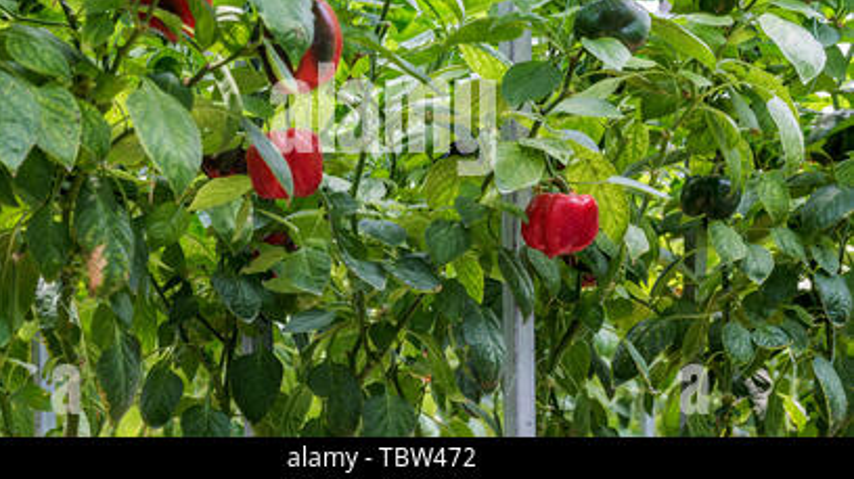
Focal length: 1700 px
How wide is the red bell pepper at column 562, row 222, so I know how far to open the claw?
(A) 0.28 meters (B) 0.09 meters (C) 0.05 meters (D) 0.16 meters
B
Which is the more faraway one, the vertical pole at column 511, row 226 or the green leaf at column 166, row 134?
(A) the green leaf (B) the vertical pole
B
Give the depth of the red bell pepper at column 562, row 222 relative to the camera.
(A) 1.92 meters (B) 0.53 meters (C) 1.25 meters (D) 0.82 meters
A
